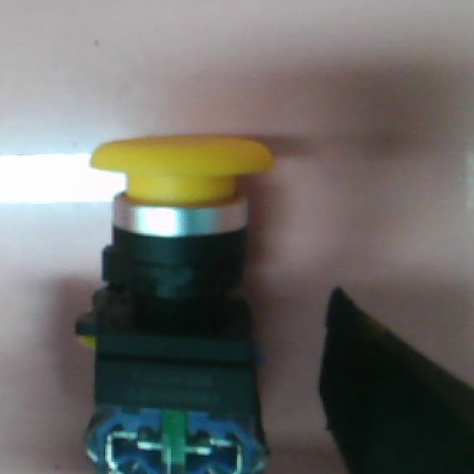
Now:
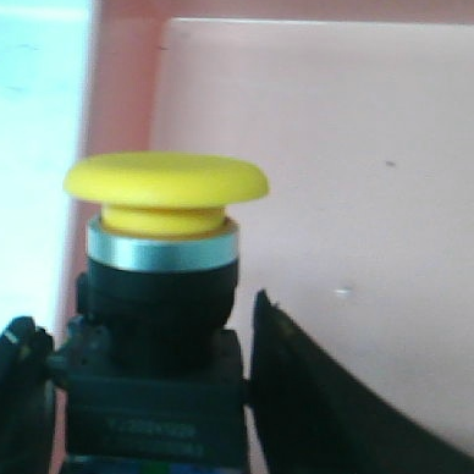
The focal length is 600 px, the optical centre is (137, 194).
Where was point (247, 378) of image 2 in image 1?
on the gripper
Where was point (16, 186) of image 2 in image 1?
out of view
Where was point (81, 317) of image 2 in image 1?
on the gripper
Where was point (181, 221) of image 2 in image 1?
moved
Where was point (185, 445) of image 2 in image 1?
moved
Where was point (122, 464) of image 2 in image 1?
moved
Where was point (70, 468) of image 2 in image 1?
on the gripper
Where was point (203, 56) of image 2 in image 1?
out of view
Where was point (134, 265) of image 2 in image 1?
moved
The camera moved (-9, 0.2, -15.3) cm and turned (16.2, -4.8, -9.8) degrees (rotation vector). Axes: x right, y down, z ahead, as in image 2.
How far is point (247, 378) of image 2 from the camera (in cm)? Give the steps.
In image 1: it moves with the camera, so can't triangulate
Depth by eye ≈ 8.7 cm
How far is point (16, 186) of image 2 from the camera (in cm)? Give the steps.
In image 1: out of view, so can't triangulate
Depth by eye ≈ 34.9 cm
